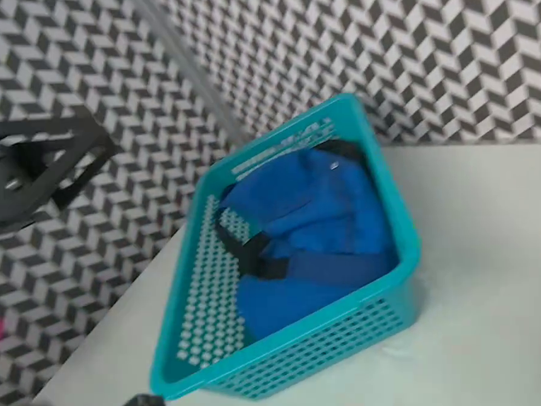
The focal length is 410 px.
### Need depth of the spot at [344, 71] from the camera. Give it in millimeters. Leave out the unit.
576

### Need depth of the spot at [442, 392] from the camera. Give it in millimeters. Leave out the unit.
336

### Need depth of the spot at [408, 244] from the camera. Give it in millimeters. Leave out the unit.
338

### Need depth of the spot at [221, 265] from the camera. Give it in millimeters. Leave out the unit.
553

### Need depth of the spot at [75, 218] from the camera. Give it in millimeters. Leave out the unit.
719

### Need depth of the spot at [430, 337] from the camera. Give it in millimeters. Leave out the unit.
371

